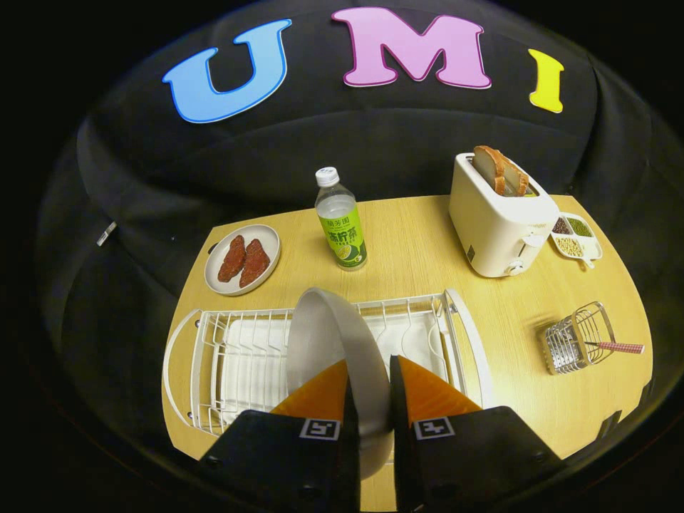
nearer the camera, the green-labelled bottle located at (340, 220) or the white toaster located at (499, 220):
the white toaster
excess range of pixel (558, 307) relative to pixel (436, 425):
22cm
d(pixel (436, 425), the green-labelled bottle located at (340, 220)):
31cm
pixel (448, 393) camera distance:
8cm
